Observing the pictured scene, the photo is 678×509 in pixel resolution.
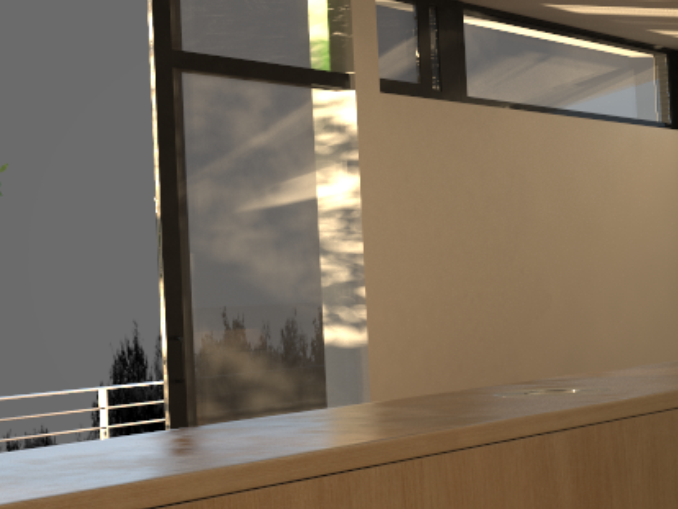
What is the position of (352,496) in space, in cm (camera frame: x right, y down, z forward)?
(1, 20, 122)

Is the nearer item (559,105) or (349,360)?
(349,360)

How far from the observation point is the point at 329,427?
1.40m

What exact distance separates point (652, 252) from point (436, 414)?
6.62 meters

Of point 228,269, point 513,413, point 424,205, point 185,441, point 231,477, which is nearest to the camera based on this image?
point 231,477

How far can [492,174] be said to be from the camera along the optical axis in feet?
22.2

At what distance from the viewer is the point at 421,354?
20.7 feet

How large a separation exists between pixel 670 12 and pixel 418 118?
129 centimetres

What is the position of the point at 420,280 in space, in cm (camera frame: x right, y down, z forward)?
(36, 11, 632)

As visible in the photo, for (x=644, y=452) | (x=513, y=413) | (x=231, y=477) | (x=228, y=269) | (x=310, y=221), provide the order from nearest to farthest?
(x=231, y=477) → (x=513, y=413) → (x=644, y=452) → (x=228, y=269) → (x=310, y=221)

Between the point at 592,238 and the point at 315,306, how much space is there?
7.00ft

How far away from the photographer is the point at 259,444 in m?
1.27

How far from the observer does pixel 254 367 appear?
556cm

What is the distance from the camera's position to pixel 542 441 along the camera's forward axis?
1438 mm

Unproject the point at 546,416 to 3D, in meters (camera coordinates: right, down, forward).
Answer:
(0.21, 0.16, 1.44)

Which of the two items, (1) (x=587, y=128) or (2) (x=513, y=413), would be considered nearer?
(2) (x=513, y=413)

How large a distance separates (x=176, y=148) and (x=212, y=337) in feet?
2.35

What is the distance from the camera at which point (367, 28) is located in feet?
20.2

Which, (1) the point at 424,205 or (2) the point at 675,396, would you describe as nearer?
(2) the point at 675,396

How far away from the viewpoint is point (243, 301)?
554 cm

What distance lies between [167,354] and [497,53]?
2643 millimetres

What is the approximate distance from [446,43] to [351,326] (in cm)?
150

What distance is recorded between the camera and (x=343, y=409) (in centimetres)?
162
